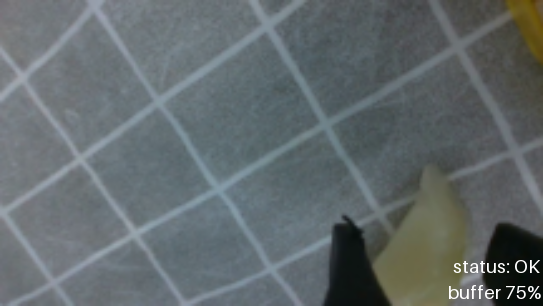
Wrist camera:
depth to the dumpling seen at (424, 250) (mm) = 125
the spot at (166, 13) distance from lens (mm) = 132
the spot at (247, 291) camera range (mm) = 157
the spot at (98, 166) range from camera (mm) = 155
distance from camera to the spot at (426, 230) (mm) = 125
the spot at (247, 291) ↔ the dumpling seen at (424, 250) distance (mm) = 72
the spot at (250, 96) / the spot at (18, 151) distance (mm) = 104
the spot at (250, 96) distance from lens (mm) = 134
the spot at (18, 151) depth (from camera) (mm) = 161
